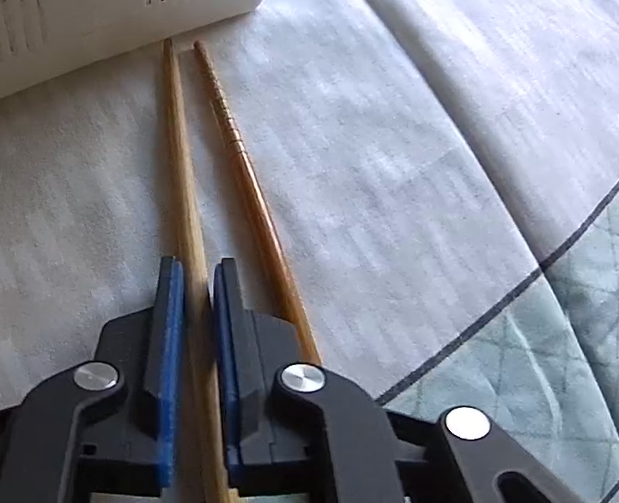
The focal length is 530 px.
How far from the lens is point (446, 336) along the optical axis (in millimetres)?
148

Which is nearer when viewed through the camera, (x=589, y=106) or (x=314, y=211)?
(x=314, y=211)

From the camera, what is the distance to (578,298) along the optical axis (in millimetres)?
167

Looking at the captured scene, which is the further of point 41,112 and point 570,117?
point 570,117

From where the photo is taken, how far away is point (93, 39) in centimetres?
13.1

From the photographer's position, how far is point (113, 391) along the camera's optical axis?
0.078 m

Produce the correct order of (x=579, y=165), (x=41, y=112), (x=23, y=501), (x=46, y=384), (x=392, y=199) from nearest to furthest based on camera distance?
(x=23, y=501), (x=46, y=384), (x=41, y=112), (x=392, y=199), (x=579, y=165)

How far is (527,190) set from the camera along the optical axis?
0.577ft

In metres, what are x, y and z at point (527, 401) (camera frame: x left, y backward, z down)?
(-0.068, -0.149, 0.048)

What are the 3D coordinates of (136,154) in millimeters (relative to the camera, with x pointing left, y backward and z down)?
(47, -138, -26)

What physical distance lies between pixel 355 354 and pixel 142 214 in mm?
67

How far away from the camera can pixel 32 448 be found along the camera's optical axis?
6.3 cm

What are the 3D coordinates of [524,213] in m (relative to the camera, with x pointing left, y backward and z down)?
(-0.075, -0.172, -0.010)

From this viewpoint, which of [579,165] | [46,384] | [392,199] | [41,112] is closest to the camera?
[46,384]

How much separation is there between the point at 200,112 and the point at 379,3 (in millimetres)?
90

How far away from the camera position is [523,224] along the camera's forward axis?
170 mm

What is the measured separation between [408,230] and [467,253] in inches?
0.85

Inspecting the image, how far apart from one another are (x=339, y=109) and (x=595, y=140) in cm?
12.0

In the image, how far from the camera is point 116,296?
125 millimetres

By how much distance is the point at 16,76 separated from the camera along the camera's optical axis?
4.91 inches

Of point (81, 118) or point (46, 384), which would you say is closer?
point (46, 384)

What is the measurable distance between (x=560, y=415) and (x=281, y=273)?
103 mm

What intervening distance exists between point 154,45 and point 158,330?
9.9cm
